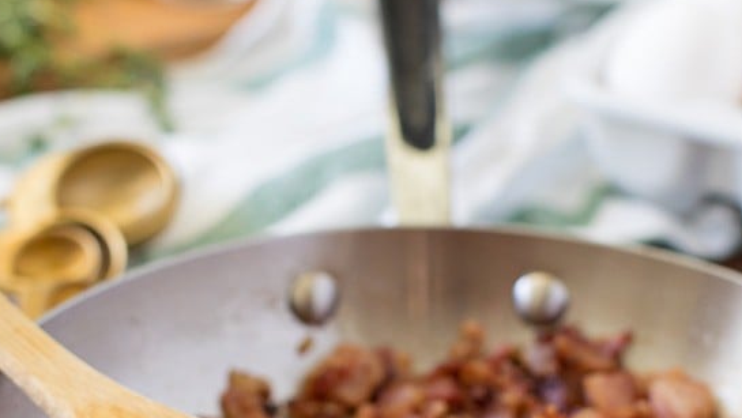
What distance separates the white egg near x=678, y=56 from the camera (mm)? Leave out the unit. 685
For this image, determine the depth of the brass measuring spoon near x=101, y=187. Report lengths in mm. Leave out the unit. 710
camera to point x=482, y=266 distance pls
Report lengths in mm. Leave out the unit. 652
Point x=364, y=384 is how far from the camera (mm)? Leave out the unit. 630
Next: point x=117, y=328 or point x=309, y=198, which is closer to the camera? point x=117, y=328
